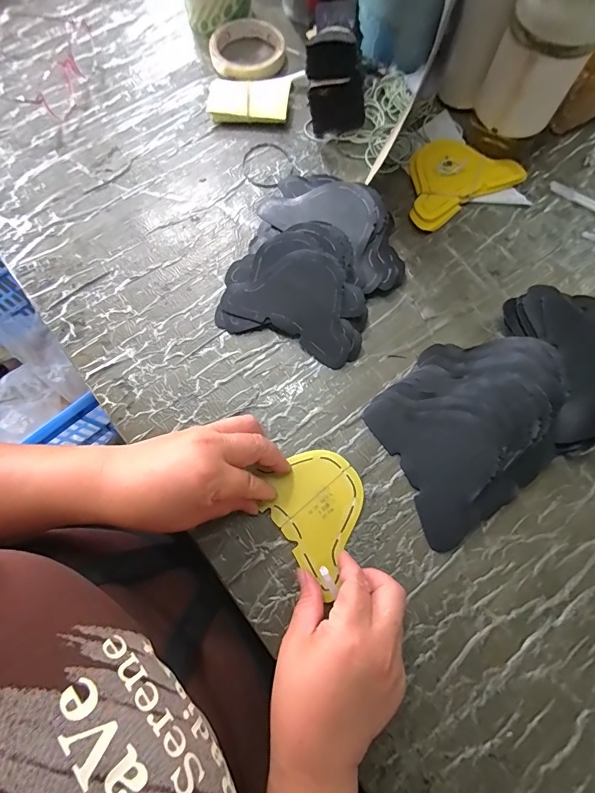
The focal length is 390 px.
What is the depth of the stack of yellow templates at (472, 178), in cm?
43.3
